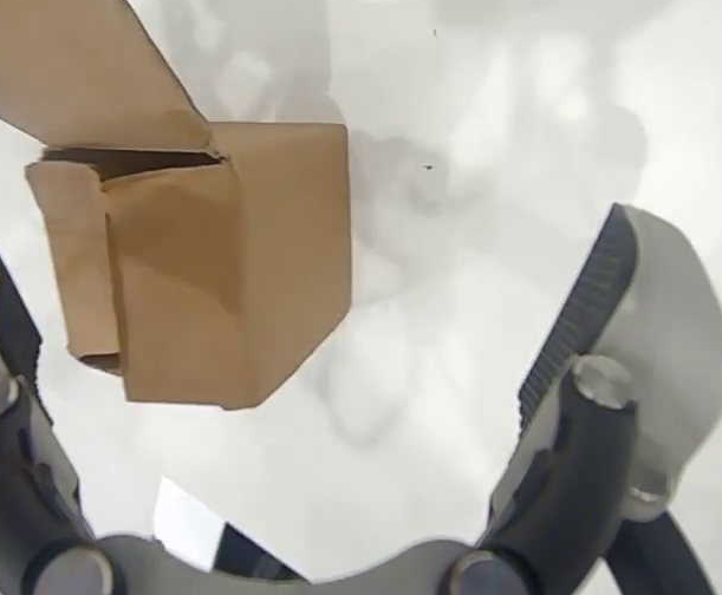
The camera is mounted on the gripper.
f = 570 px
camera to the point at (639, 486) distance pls 85 mm
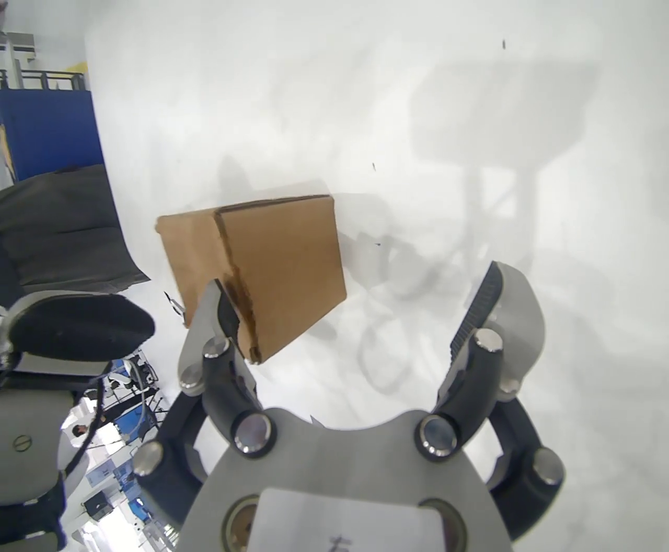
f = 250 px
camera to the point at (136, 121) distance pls 294 mm
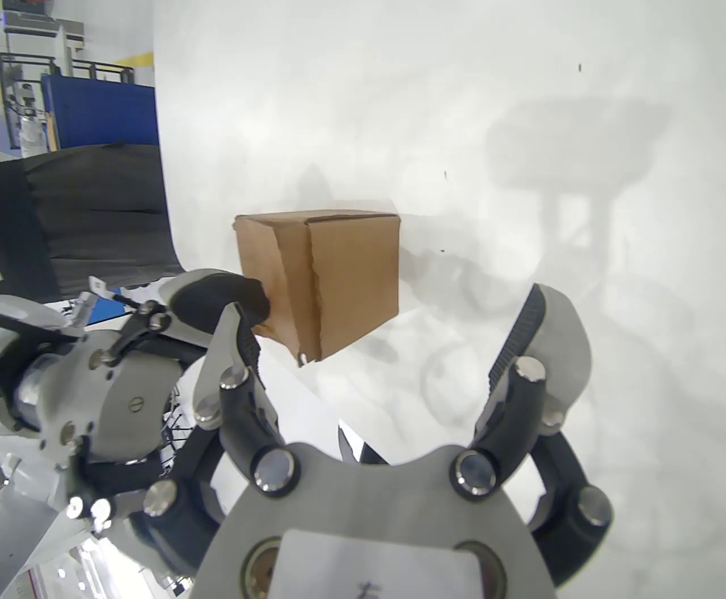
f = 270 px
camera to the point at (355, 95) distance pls 188 mm
